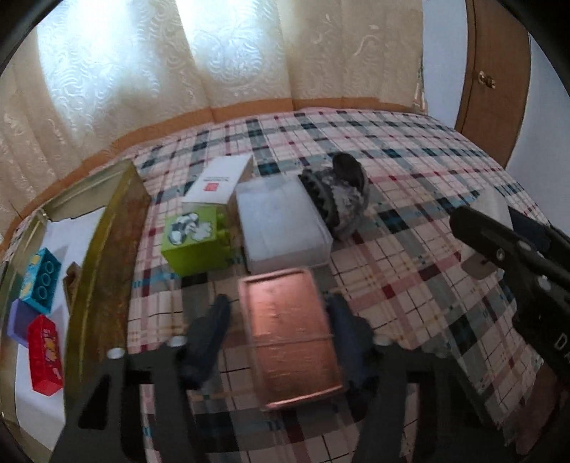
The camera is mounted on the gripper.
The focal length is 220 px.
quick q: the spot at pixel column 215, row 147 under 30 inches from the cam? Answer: Yes.
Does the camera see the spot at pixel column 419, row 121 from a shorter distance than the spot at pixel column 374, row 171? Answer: No.
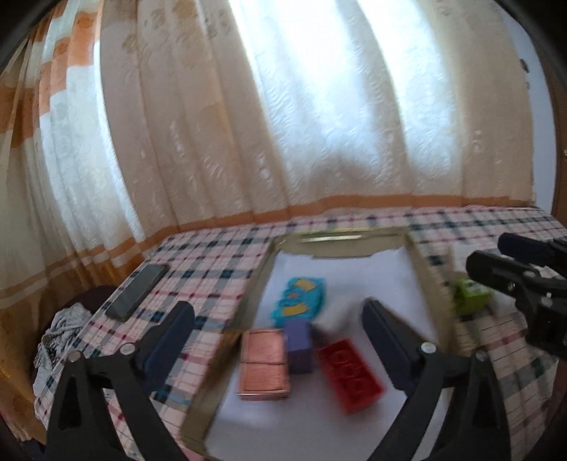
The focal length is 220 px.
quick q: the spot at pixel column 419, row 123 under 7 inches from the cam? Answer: No.
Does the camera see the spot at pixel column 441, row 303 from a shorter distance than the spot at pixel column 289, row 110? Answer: Yes.
